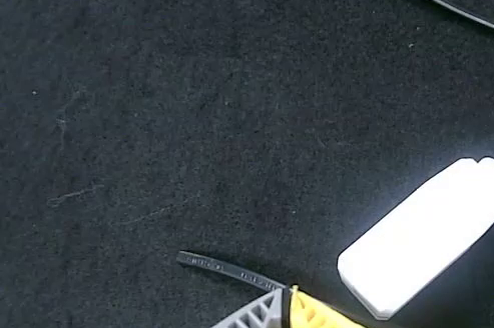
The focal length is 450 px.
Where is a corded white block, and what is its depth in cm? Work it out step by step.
Location: (413, 244)
Edges: (403, 201), (454, 259)
Span in pixels = sqrt((454 - 403)^2 + (259 - 201)^2) = 77 px
Actual span: about 2.1 cm
Depth = focal length * actual span / span in pixels = 450 * 2.1 / 77 = 12.3 cm
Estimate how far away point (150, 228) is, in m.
0.16
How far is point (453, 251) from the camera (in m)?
0.12
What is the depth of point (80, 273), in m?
0.16
